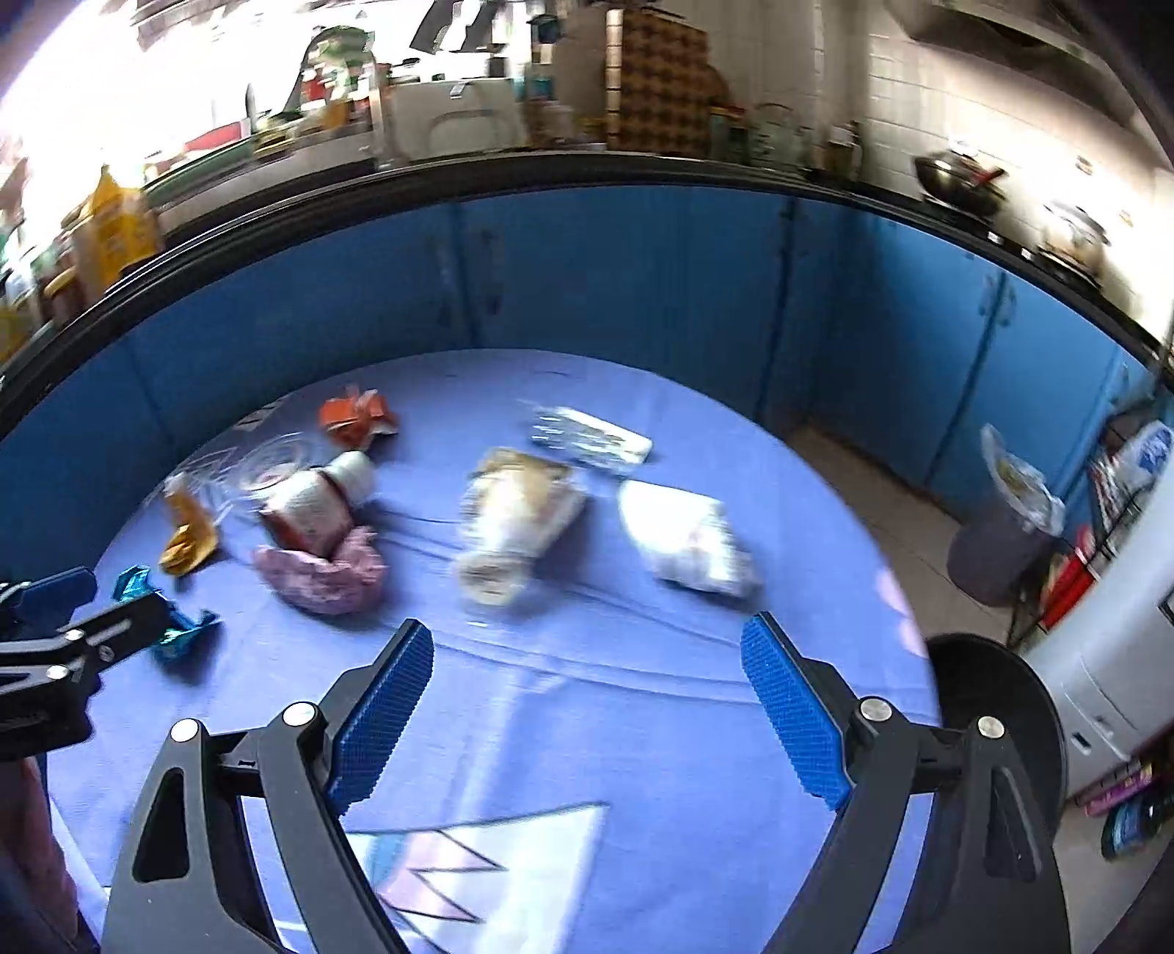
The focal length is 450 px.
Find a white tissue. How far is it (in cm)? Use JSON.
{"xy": [689, 542], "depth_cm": 19.9}
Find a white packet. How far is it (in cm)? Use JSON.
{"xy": [513, 520], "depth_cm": 19.7}
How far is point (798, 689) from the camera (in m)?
0.078
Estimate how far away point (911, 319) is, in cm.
89.3
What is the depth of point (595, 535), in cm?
23.7
